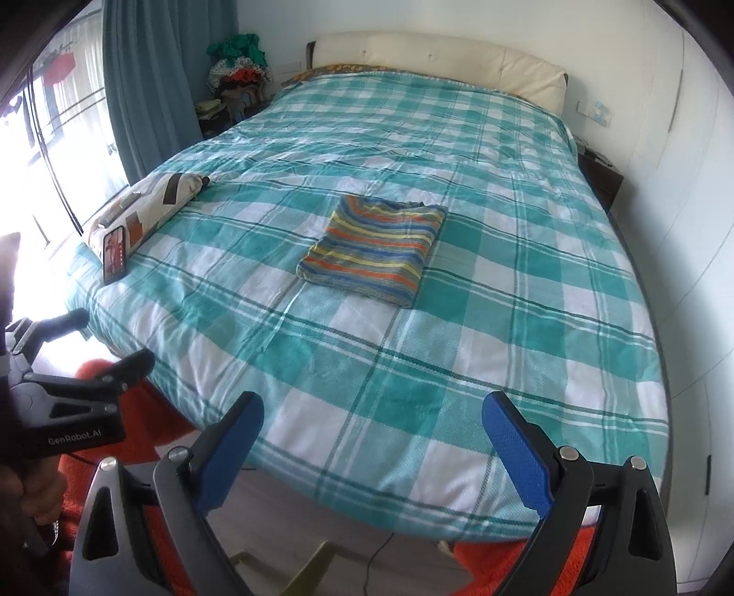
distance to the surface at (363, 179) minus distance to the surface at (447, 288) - 220 mm
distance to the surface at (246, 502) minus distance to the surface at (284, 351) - 235 mm
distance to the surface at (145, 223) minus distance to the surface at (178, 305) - 128 mm
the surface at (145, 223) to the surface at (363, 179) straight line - 591 mm
